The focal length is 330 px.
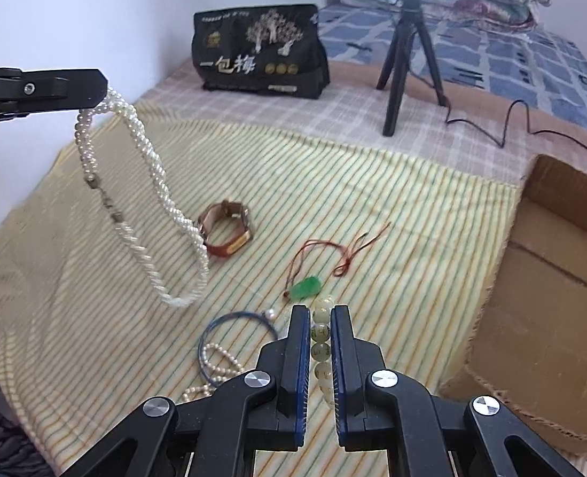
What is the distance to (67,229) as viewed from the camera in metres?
0.360

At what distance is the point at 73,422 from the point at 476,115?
24.69 inches

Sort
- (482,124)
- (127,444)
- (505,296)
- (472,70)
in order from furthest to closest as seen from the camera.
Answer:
(472,70) → (482,124) → (505,296) → (127,444)

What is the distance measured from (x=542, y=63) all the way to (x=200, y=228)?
966mm

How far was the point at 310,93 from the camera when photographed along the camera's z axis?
473mm

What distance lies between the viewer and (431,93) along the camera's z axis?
1.526ft

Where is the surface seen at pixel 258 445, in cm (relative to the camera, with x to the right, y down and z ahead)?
(-0.9, 5.0, 6.8)

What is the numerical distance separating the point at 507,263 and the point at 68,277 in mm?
457

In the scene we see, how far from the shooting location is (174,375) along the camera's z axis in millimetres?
239

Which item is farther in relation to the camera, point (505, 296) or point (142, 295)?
point (142, 295)

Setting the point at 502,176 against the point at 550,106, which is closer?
the point at 502,176

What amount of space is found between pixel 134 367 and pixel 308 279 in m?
0.173

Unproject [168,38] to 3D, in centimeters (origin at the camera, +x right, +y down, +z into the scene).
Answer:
(-27.1, -41.4, 56.2)

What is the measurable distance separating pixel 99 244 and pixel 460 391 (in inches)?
14.94

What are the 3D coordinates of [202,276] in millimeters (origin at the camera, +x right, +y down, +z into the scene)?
(-82, 35, 288)

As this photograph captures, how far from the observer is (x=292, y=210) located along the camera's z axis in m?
0.333

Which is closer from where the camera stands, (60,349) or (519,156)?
(60,349)

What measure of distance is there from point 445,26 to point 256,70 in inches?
27.81

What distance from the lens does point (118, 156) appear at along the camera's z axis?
0.434 m

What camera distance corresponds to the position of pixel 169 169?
0.400 m

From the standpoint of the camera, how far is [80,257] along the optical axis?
0.325 m

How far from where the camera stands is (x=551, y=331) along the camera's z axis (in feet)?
0.685

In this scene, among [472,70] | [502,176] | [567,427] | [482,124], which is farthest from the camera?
[472,70]
